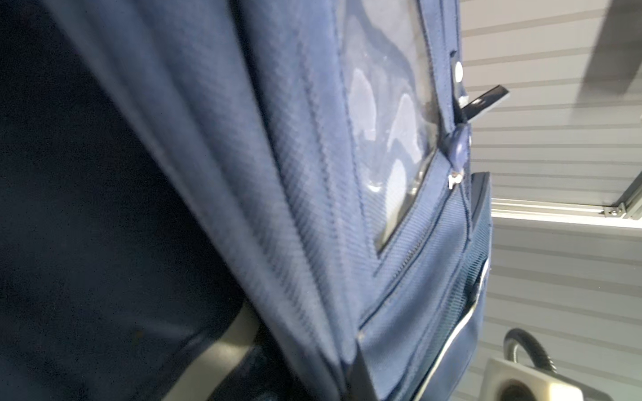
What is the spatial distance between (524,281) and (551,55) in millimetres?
530

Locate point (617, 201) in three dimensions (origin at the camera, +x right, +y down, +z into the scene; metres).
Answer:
(0.704, 0.002, 0.698)

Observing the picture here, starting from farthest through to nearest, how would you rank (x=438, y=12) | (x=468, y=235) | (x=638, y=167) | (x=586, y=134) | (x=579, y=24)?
(x=638, y=167) > (x=586, y=134) > (x=579, y=24) > (x=468, y=235) > (x=438, y=12)

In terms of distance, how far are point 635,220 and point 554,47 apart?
1.772 ft

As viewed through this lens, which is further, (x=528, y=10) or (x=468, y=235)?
(x=528, y=10)

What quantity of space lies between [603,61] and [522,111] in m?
0.135

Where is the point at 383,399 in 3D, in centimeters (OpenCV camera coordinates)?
(2.5, 7.3, 12.2)

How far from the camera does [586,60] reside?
438mm

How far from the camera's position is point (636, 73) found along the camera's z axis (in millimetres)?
432

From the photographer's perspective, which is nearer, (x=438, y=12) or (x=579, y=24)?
(x=438, y=12)

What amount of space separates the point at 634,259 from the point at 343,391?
0.942 meters

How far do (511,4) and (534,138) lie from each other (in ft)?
0.983

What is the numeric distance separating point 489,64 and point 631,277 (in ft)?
1.946

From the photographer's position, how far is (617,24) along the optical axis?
15.10 inches

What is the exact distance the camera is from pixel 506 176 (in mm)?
735

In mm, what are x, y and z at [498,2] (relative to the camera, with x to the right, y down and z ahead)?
(250, -262, 404)

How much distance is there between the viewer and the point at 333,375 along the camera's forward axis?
8.0cm

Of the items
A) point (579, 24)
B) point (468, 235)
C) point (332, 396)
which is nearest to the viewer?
point (332, 396)

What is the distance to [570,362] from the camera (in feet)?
2.175

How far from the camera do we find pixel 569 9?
385 mm

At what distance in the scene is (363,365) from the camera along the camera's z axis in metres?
0.081

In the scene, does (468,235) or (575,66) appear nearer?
(468,235)

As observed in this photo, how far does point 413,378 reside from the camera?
0.450 feet
